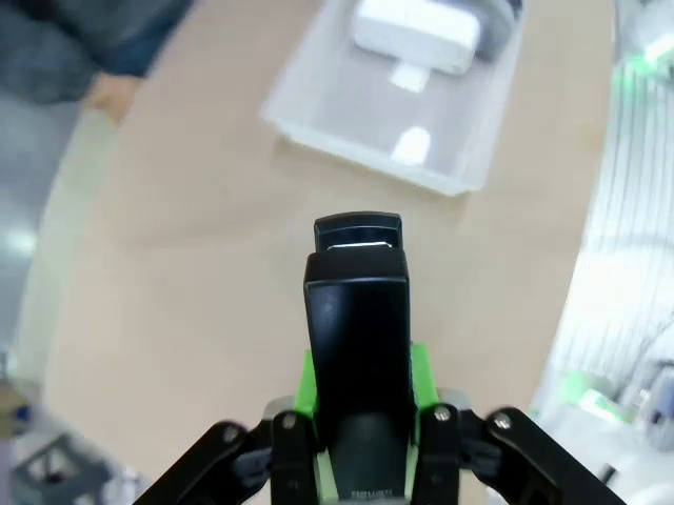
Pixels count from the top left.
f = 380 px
depth reading for the black stapler near (357, 305) ... 10.7 cm
point (159, 280) depth estimate ... 41.6 cm
point (37, 291) depth (from camera) ... 140.4 cm
point (137, 130) depth value ... 43.9 cm
